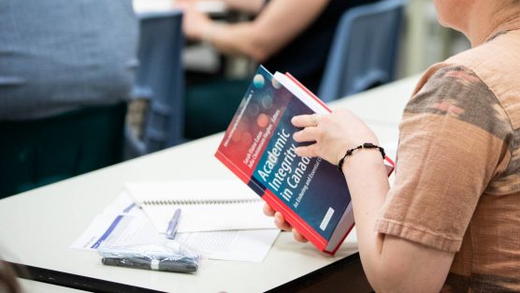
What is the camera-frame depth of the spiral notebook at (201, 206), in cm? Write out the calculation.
Edge pixels: (127, 184), (275, 227)
Real span parallel to the image plane ≈ 24.1 cm
Apparent span = √((275 − 127)² + (227 − 184)²) = 154 px
Focal length ≈ 1770 px
Depth = focal length × real span / apparent span = 1770 × 24.1 / 154 = 277.0 cm
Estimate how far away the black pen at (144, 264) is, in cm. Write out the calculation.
Edge pixels: (102, 262), (198, 265)
Real span parallel to the image plane ≈ 13.8 cm
Apparent span = √((198 − 102)² + (265 − 262)²) = 96 px
Depth = focal length × real span / apparent span = 1770 × 13.8 / 96 = 254.4 cm
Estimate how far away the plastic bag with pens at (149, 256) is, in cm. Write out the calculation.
Edge pixels: (99, 248), (199, 259)
Real span parallel to the image plane ≈ 14.4 cm
Apparent span = √((199 − 99)² + (259 − 248)²) = 101 px
Depth = focal length × real span / apparent span = 1770 × 14.4 / 101 = 252.4 cm
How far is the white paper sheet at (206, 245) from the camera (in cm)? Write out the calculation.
Edge pixels: (90, 222), (278, 237)
Real span parallel to the image plane ≈ 28.1 cm
Apparent span = √((278 − 90)² + (237 − 222)²) = 189 px
Depth = focal length × real span / apparent span = 1770 × 28.1 / 189 = 263.2 cm
